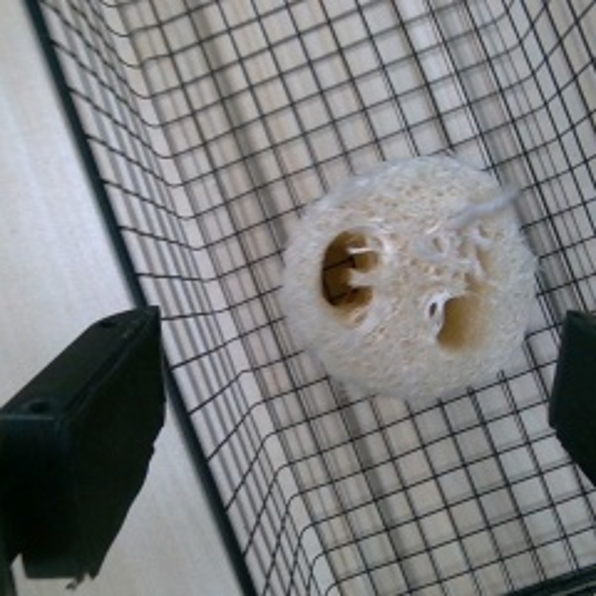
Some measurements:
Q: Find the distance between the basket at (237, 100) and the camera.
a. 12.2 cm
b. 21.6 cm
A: b. 21.6 cm
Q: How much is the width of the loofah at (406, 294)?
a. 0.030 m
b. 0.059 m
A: b. 0.059 m
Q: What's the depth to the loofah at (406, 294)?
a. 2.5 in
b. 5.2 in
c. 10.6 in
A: b. 5.2 in
